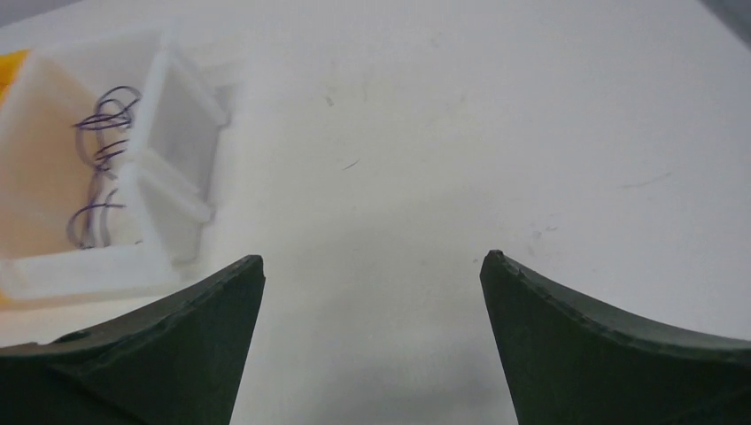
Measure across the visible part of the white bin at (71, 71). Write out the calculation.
Real size ≈ 18.3 cm
Edge pixels: (113, 34), (113, 289)
Apparent size = 289 − 34 = 255 px
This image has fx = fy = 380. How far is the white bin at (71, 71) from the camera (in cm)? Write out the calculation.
Distance = focal length × real size / apparent size = 380 × 18.3 / 255 = 27.3 cm
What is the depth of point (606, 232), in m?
0.224
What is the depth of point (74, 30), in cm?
45.1
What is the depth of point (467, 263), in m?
0.231
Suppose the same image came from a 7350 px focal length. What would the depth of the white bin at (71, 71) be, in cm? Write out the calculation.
Distance = focal length × real size / apparent size = 7350 × 18.3 / 255 = 527.5 cm
